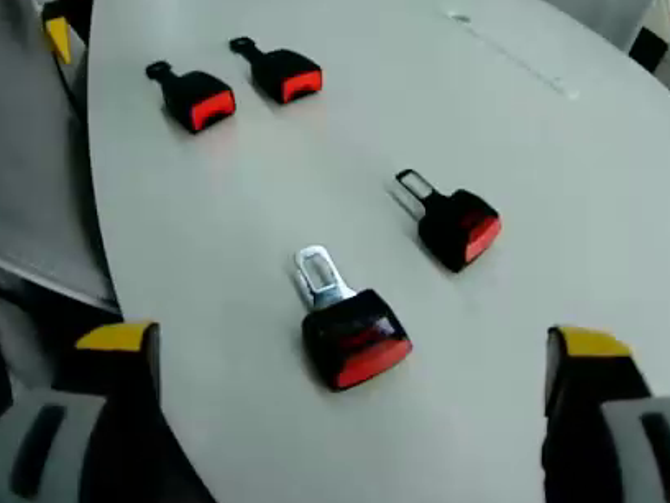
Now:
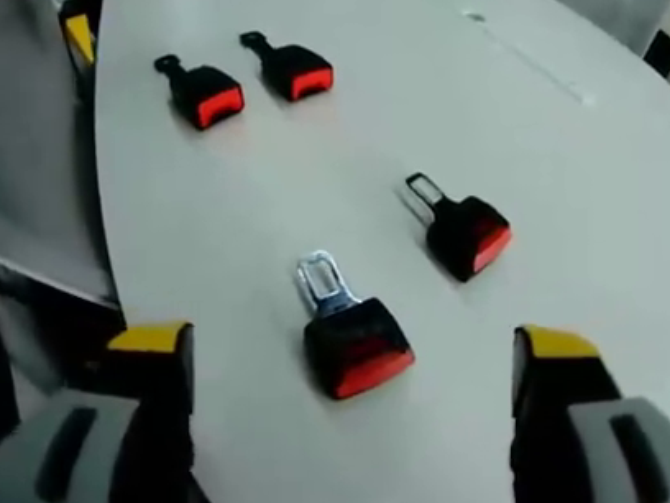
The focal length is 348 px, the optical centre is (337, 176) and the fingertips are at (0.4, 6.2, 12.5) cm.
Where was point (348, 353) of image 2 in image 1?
[347, 344]
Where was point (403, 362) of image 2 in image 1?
[401, 351]
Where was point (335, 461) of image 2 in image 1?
[339, 449]
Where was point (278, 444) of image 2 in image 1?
[282, 436]
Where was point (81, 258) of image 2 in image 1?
[79, 261]
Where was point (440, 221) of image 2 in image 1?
[431, 214]
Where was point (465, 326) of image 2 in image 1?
[461, 314]
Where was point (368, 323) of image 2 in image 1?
[365, 314]
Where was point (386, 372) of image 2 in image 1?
[385, 362]
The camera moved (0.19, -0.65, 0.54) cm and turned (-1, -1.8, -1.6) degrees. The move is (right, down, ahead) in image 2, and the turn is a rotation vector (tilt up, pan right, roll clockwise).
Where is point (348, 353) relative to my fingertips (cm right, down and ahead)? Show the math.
Same point in image 1: (347, 344)
Lens distortion: too large to triangulate
Depth ≈ 15.8 cm
Right of the camera ≈ 0.6 cm
Down from the camera ≈ 8.8 cm
Offset = (right, down, depth) − fingertips = (0.6, 8.8, 15.8) − (0.4, 6.2, 12.5) = (0.2, 2.6, 3.3) cm
Would closing now pinch that exact spot? no
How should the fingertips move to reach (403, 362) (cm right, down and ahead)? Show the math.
Same point in image 1: (401, 351)
Lens distortion: too large to triangulate
Depth ≈ 16.2 cm
Right of the camera ≈ 3.5 cm
Down from the camera ≈ 9.8 cm
Offset = (right, down, depth) − fingertips = (3.5, 9.8, 16.2) − (0.4, 6.2, 12.5) = (3.1, 3.6, 3.7) cm
Would closing now pinch that exact spot? no
